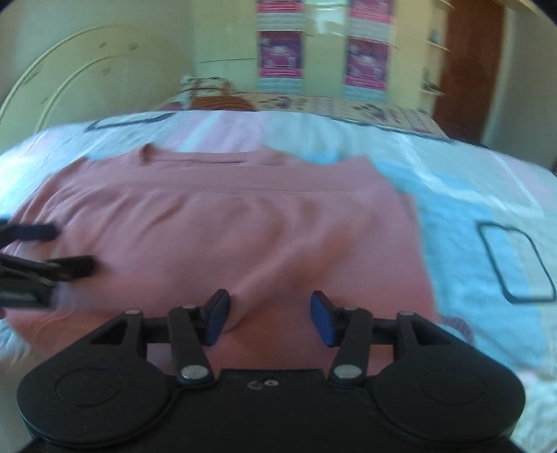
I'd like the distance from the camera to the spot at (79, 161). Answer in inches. 12.1 in, roughly.
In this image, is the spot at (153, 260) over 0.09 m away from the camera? Yes.
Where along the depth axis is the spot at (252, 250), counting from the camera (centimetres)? Close to 19.0 cm.
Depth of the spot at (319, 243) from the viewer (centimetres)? It's 19.5 cm away.
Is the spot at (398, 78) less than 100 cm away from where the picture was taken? No.
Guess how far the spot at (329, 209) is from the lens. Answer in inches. It's about 8.9 in away.
